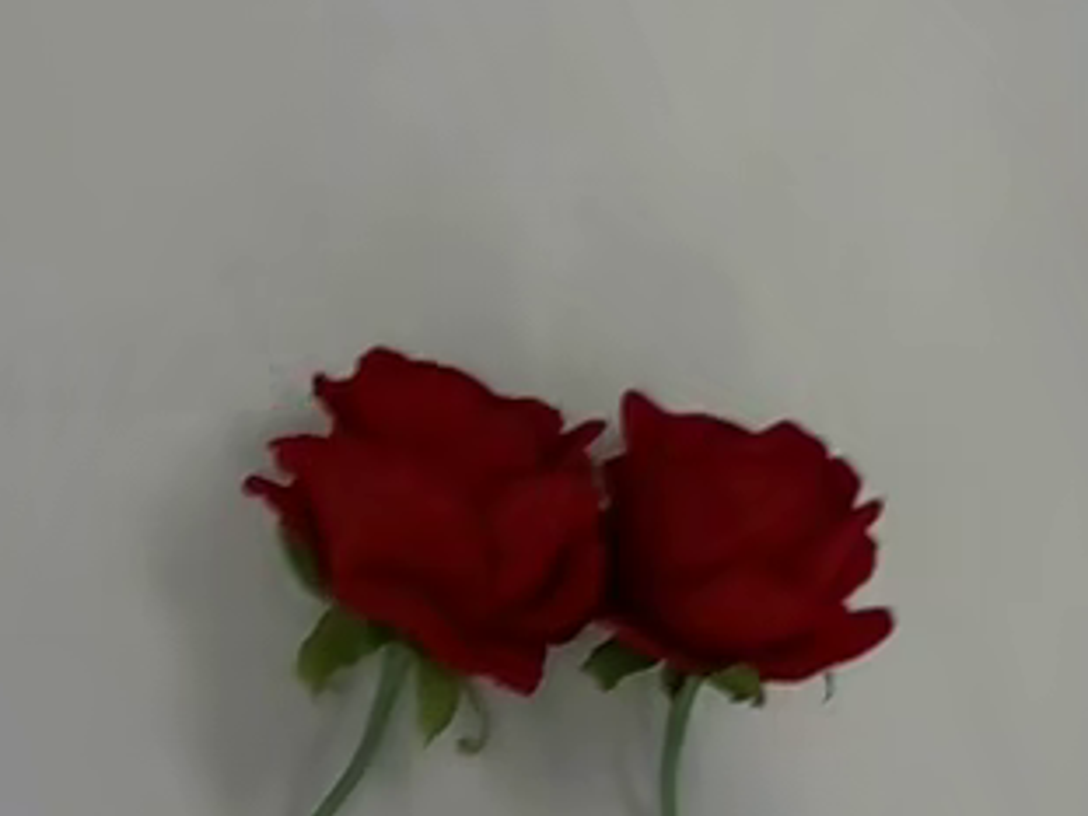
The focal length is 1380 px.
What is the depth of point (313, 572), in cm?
32.4
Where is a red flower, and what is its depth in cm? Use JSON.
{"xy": [446, 516], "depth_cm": 29.8}
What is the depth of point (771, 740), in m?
0.421
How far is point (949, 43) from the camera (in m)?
0.501
